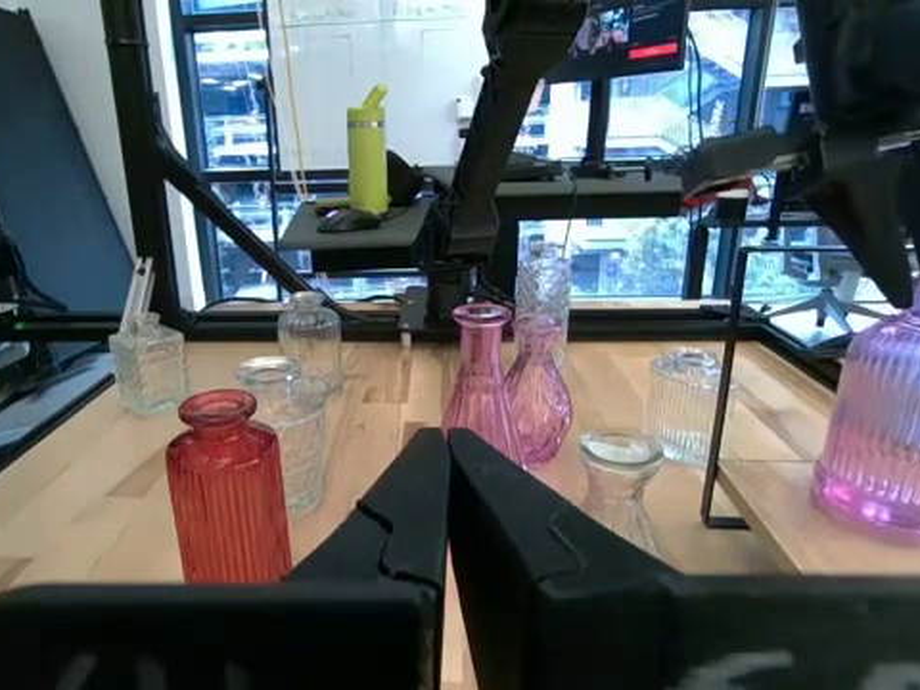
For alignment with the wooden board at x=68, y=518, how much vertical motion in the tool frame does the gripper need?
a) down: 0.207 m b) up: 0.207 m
a
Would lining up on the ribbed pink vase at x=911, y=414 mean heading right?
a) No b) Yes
b
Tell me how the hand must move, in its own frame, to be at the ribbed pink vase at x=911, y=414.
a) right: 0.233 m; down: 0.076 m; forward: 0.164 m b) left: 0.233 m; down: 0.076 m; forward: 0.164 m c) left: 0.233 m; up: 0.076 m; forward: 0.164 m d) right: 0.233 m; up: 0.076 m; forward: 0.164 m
a
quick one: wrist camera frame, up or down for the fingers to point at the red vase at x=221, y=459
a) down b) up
a
